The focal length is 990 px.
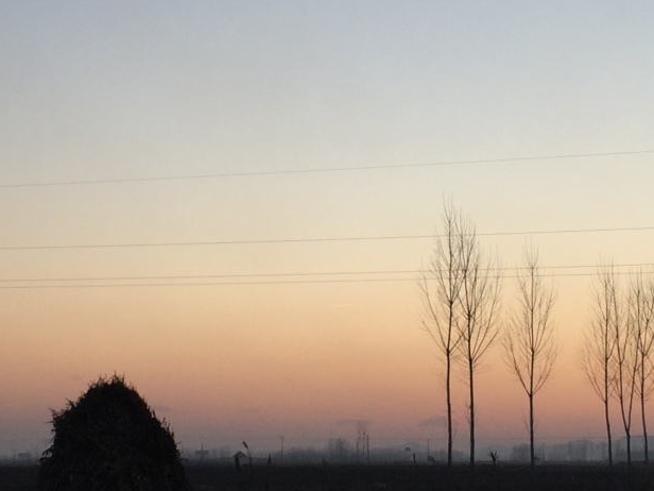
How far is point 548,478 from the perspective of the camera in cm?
6330

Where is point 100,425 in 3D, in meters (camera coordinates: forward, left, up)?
(33.45, 7.65, -6.07)

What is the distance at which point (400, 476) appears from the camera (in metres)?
67.0

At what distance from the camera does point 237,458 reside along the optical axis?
45.0 metres

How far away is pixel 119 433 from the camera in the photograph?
110ft

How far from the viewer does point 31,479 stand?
6364 cm

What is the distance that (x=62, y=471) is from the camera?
3292 centimetres

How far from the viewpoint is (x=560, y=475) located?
224ft

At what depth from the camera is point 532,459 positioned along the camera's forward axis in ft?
216

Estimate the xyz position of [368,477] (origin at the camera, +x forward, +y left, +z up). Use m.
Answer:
(65.81, -2.80, -15.45)

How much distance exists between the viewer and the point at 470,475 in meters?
53.5

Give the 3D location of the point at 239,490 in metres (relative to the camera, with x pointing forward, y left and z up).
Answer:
(41.38, 3.67, -10.24)
